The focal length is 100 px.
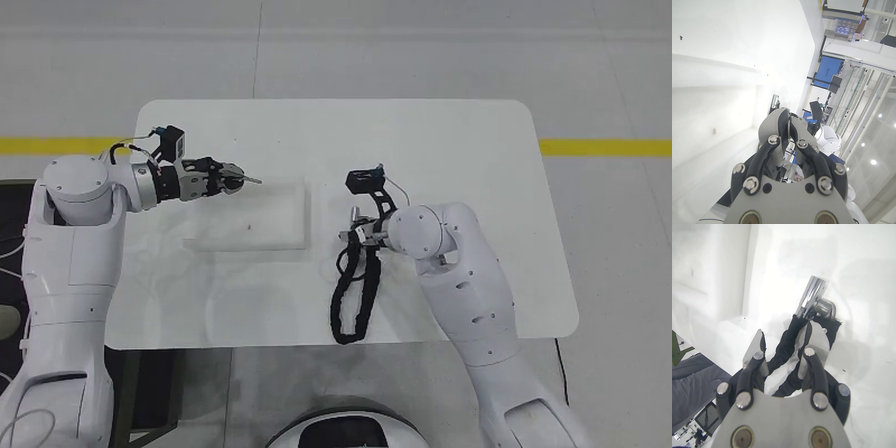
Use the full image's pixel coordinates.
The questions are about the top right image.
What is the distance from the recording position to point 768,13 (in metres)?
0.214

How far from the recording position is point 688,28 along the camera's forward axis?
11.1 centimetres

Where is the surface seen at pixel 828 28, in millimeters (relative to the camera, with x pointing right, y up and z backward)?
(1592, 3040, -3557)

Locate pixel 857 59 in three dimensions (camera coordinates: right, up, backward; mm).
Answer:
(2589, 1866, -3408)

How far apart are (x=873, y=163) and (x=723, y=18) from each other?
19.106 ft

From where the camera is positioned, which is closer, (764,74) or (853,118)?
(764,74)

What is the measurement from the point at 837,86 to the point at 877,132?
3.676 m

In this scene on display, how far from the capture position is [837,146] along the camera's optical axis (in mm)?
385

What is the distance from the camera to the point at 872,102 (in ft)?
13.969

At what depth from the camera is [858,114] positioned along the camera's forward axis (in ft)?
16.188

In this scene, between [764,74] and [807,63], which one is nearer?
[764,74]

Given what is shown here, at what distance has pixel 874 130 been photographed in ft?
13.780

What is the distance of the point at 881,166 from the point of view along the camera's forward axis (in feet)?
11.523

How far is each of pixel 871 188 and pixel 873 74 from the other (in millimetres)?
4915

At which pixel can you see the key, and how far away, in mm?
(788, 130), 120 mm

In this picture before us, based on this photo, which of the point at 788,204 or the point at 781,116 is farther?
the point at 781,116

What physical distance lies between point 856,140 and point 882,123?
4.340ft

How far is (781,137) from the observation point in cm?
10.7
